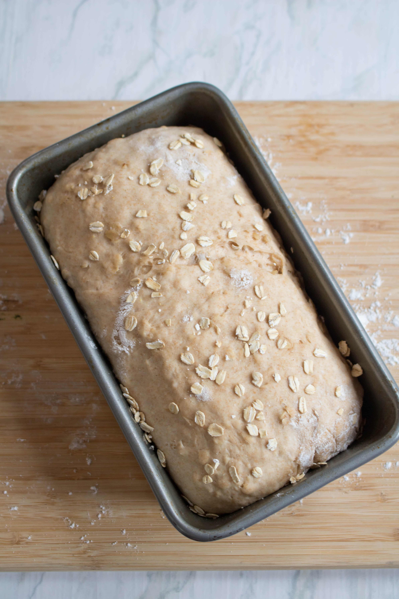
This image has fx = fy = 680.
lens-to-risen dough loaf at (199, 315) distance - 37 centimetres.
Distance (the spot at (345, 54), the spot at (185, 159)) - 18 centimetres.
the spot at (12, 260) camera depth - 44 centimetres.
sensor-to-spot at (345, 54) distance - 49 centimetres.
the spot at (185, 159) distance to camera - 39 centimetres.
